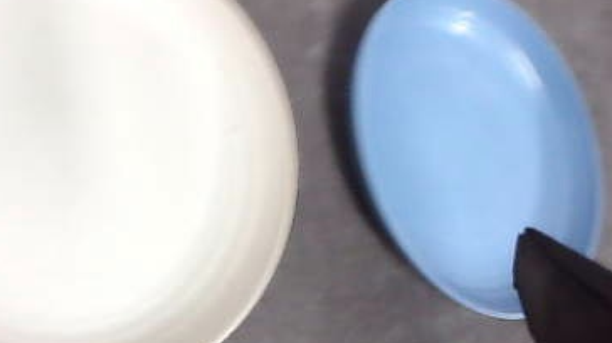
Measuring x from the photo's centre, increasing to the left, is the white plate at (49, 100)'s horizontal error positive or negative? positive
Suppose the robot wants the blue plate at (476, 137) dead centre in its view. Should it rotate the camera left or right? right
